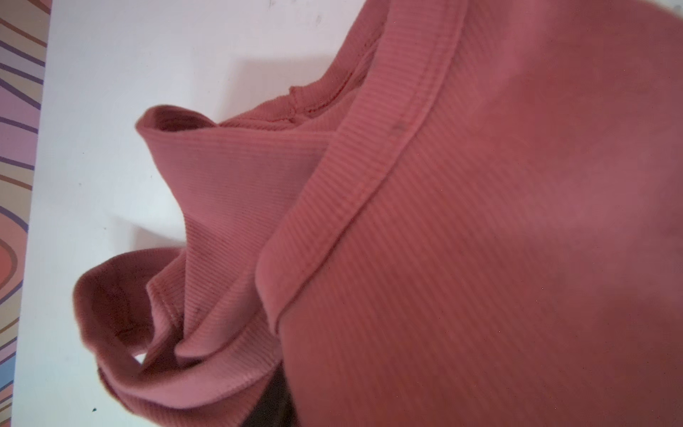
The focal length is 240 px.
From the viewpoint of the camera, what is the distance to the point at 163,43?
13.6cm

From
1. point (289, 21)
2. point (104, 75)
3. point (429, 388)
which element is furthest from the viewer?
point (104, 75)

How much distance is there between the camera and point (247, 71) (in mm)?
127

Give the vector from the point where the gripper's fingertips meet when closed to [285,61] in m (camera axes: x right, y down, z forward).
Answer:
(-0.029, -0.122, 0.028)

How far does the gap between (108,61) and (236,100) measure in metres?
0.09

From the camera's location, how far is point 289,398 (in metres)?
0.06

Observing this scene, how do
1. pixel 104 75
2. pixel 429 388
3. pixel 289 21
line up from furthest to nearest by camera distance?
pixel 104 75 → pixel 289 21 → pixel 429 388

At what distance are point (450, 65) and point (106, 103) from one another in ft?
0.64

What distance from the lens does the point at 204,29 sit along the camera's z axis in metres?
0.13

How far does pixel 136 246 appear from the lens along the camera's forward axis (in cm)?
15.1

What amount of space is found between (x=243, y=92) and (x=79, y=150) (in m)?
0.12

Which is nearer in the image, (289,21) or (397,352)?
(397,352)

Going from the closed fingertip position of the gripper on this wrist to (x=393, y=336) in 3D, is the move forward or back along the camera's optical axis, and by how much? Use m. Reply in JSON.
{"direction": "back", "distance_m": 0.038}

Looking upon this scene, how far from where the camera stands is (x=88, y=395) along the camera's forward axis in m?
0.17

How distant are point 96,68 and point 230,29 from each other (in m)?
0.10

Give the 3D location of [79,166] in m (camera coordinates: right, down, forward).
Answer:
(-0.172, -0.026, 0.156)

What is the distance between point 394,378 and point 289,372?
0.03 metres

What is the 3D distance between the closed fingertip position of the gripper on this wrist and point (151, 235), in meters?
0.14

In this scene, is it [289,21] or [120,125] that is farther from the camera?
[120,125]

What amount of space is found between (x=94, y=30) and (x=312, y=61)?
14.3 centimetres

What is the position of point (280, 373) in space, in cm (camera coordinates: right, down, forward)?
(-1.9, 4.5, 7.1)

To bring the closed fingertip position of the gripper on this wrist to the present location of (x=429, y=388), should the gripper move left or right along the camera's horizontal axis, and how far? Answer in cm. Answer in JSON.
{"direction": "right", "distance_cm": 1.9}

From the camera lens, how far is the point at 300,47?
12.0cm

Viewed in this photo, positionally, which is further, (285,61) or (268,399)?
(285,61)

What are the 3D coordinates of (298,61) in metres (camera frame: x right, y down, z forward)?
(-0.023, -0.070, 0.121)

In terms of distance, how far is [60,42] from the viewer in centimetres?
15.1

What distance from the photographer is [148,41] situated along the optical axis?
0.14 metres
